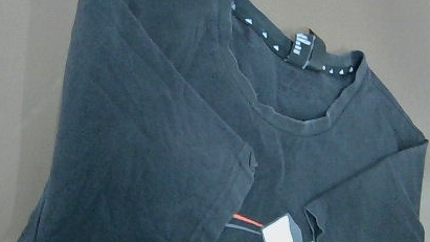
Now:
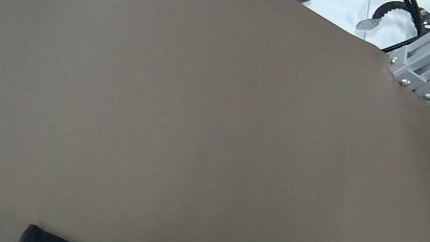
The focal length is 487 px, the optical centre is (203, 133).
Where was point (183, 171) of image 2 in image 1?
out of view
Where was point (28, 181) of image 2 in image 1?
out of view
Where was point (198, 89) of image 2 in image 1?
out of view
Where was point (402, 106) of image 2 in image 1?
out of view
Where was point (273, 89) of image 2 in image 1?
out of view
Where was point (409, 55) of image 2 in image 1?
out of view
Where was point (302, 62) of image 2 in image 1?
out of view
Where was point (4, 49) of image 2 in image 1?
out of view
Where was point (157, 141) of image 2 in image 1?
out of view
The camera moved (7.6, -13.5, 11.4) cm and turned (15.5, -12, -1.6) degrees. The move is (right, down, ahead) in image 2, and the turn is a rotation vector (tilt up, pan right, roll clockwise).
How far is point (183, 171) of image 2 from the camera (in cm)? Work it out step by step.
Match in image 1: out of view, so can't triangulate
Depth by eye ≈ 37.9 cm
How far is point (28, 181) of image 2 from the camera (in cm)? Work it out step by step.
Match in image 1: out of view, so can't triangulate
Depth by eye ≈ 32.5 cm
